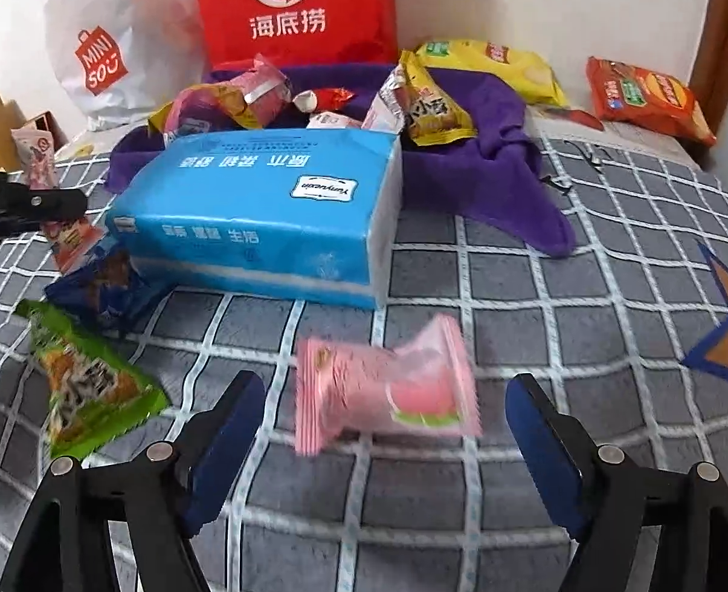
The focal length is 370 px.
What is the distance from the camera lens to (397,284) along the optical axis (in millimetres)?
195

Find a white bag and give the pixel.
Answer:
(101,49)

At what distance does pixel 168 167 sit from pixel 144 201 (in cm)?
2.8

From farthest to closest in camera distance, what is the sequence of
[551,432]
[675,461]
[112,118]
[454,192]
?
[112,118]
[454,192]
[675,461]
[551,432]

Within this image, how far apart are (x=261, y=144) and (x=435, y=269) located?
117mm

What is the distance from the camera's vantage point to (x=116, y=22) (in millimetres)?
287

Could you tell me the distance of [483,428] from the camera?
14.2 cm

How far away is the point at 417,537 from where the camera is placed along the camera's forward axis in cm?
11.1

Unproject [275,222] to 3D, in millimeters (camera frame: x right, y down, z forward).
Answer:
(-37, -30, 149)

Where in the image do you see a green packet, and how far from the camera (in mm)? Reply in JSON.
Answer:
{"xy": [89, 387], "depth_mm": 131}

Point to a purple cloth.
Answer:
[499,121]

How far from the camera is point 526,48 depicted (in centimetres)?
38.5

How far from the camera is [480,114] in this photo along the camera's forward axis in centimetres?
29.6

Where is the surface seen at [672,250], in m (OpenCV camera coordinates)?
(0.214, -0.029, 0.193)

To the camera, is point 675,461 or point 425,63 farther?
point 425,63

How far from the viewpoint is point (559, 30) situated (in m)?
0.351

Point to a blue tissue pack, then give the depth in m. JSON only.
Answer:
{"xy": [258, 206], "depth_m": 0.154}

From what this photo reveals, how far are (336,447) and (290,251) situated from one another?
84mm

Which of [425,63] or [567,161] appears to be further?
[425,63]

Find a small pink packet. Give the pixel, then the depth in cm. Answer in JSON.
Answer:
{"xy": [385, 387], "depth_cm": 13.9}

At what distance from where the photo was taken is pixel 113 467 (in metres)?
0.064

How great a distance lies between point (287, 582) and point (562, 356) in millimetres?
153
